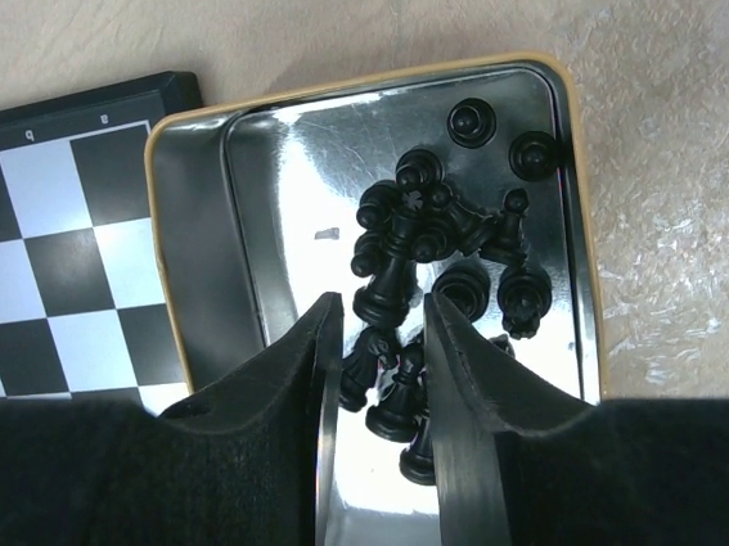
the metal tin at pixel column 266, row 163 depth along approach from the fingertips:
64 mm
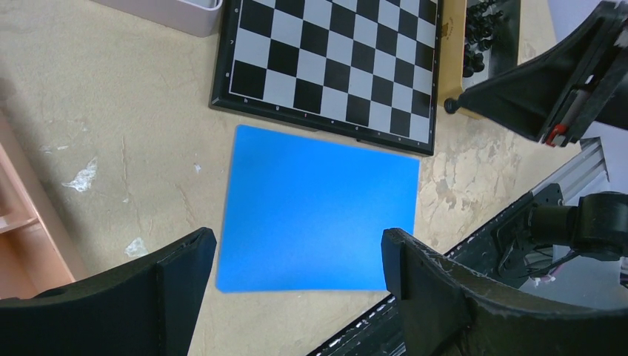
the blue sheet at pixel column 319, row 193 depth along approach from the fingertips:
141 mm
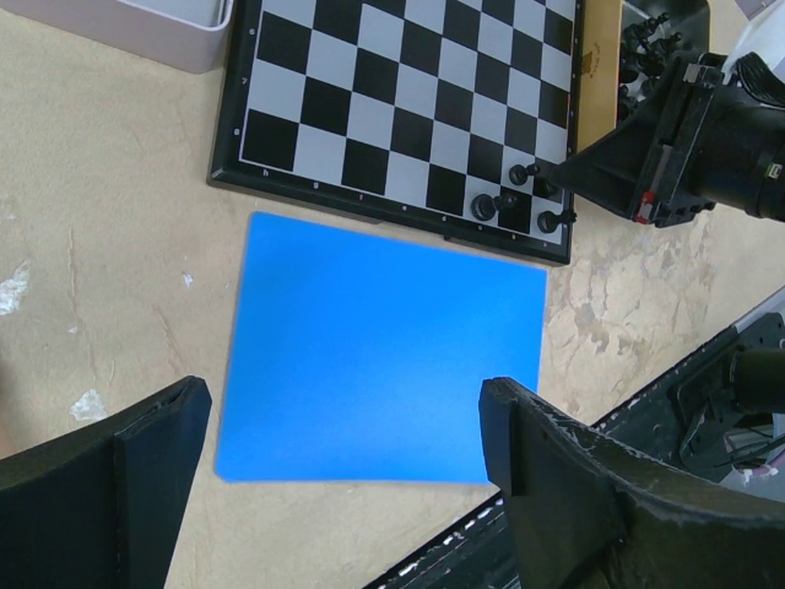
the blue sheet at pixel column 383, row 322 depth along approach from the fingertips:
145 mm
